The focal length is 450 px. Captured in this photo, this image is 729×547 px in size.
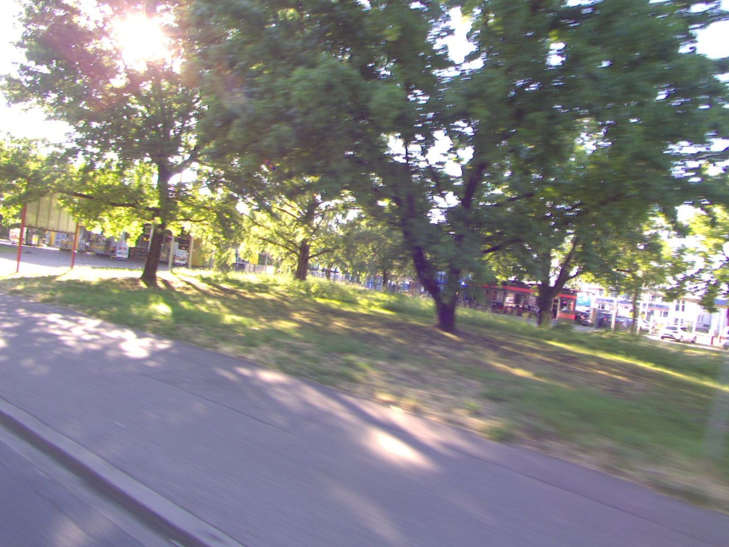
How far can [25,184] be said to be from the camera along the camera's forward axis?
15.3 metres

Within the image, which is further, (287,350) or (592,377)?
(592,377)

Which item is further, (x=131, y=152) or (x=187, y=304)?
(x=131, y=152)

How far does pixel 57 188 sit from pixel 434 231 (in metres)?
13.0

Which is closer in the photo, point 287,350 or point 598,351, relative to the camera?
point 287,350

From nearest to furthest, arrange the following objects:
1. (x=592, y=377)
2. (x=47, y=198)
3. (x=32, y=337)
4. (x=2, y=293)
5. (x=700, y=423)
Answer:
(x=700, y=423), (x=32, y=337), (x=592, y=377), (x=2, y=293), (x=47, y=198)

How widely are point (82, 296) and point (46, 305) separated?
84 cm

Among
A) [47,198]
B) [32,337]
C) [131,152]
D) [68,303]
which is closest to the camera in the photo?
[32,337]

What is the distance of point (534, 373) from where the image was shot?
788cm

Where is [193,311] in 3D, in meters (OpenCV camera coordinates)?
(-3.77, 0.80, 10.12)

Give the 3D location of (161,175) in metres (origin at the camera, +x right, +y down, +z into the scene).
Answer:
(-7.58, -3.54, 17.40)

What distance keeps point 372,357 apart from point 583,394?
126 inches

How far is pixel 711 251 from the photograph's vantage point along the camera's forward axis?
2212 cm

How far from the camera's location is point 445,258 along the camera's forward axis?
9.15m

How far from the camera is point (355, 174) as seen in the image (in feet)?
29.5

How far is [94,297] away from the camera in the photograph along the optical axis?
11097 millimetres

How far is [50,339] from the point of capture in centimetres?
674

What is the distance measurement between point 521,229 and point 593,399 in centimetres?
459

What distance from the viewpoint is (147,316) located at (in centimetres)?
912

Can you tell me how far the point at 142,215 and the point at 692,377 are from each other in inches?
769

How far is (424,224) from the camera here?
33.0ft

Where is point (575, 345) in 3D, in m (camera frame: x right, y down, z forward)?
(6.23, 2.03, 12.91)

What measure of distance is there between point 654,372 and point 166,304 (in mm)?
11428
